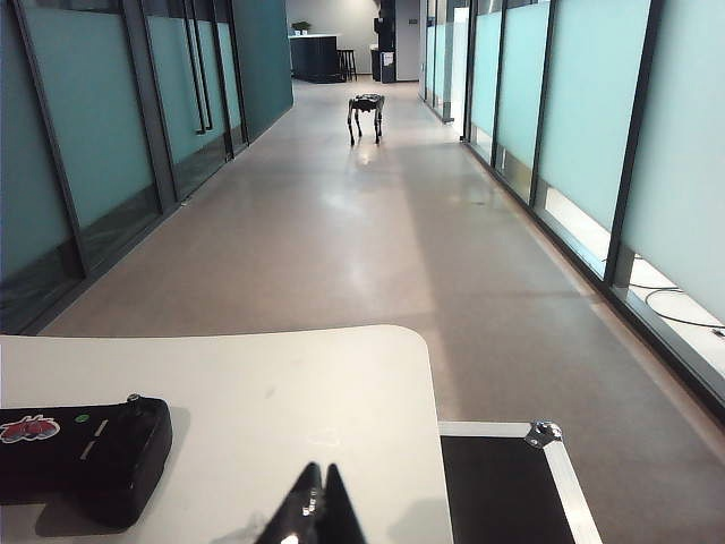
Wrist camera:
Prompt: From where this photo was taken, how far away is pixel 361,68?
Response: 799.5 cm

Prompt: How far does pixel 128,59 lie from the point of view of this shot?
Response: 310.7 cm

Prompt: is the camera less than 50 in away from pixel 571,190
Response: No

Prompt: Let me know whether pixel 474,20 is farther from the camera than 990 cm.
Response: No

